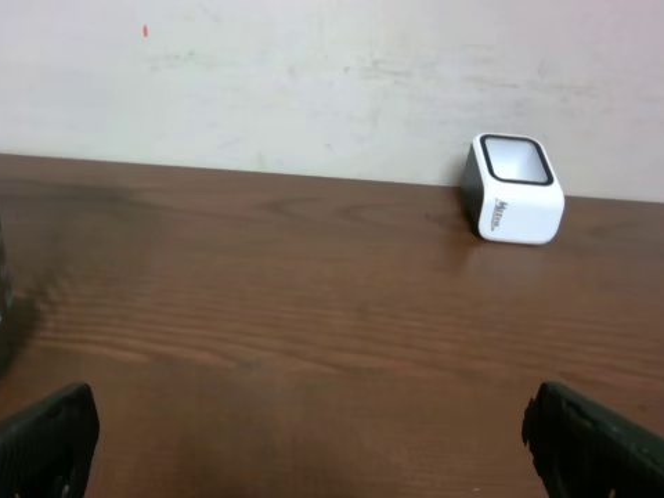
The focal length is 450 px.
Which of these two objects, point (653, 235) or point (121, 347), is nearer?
point (121, 347)

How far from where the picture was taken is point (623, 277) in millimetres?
471

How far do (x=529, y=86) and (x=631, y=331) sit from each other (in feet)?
1.046

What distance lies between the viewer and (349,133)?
586 millimetres

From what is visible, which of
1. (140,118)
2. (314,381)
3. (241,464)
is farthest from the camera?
(140,118)

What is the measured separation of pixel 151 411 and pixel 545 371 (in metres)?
0.281

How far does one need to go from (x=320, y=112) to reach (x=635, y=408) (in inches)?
17.39

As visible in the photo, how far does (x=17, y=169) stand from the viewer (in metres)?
0.536

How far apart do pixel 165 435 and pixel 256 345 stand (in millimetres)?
92

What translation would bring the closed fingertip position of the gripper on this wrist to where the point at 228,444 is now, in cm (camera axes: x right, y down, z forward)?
(-5.5, 8.1, 16.5)

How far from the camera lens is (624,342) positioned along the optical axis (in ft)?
1.253

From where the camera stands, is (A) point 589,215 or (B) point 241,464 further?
(A) point 589,215

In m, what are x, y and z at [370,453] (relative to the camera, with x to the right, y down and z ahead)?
(0.022, 0.121, 0.267)

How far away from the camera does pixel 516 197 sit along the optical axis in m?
0.480

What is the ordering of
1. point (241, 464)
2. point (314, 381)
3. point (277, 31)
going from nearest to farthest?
point (241, 464)
point (314, 381)
point (277, 31)

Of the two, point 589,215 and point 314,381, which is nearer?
point 314,381

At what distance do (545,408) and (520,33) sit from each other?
556 mm

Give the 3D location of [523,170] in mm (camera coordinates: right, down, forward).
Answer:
(210, -86, 505)

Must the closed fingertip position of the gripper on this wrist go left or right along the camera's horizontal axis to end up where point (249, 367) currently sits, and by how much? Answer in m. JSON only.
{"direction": "left", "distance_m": 0.052}

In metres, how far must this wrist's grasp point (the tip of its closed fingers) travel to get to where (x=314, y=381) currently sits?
0.222

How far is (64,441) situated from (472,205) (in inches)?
20.26

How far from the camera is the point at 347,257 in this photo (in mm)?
444

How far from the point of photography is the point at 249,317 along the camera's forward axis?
1.164 ft

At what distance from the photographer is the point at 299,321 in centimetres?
35.9

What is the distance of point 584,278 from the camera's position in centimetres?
46.0

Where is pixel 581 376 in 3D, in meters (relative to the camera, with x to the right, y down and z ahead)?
(0.186, 0.096, 0.343)

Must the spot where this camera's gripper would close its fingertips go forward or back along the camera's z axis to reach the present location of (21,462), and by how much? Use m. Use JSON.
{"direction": "back", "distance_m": 0.024}
